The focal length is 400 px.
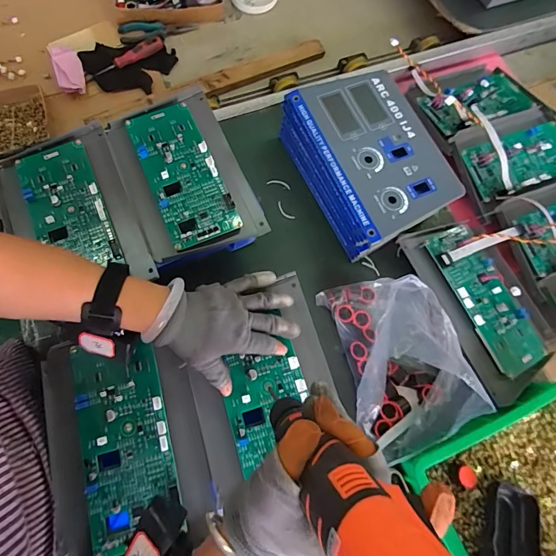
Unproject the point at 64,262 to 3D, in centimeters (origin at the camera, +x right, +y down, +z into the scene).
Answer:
(-19.8, -1.5, 34.1)

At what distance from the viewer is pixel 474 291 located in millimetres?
589

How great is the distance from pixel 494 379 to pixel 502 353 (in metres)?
0.034

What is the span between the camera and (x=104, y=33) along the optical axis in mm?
707

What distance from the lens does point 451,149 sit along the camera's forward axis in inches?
25.95

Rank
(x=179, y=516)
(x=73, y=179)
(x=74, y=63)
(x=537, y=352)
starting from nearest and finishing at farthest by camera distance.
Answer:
(x=179, y=516) → (x=73, y=179) → (x=537, y=352) → (x=74, y=63)

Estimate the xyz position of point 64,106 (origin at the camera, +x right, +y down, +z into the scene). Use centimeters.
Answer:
(-40.1, -32.2, 66.2)

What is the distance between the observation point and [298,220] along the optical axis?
0.604 meters

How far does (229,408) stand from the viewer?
43.4 cm

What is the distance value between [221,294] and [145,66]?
0.551 metres

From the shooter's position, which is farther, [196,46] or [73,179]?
[196,46]

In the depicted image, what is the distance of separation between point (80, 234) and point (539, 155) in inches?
28.03

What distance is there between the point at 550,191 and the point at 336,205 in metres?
0.364

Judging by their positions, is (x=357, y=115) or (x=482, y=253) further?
(x=482, y=253)

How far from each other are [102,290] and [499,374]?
19.54 inches

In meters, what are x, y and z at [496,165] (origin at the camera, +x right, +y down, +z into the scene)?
(0.327, -0.178, 0.650)

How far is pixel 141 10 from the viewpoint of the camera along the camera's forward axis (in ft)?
2.282

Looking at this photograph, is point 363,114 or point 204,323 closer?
point 204,323

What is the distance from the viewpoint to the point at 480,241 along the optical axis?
60.4 cm

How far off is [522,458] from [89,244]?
552 mm

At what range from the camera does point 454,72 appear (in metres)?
0.741

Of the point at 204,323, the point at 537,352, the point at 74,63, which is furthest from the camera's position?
the point at 74,63

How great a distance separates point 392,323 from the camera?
0.543 metres
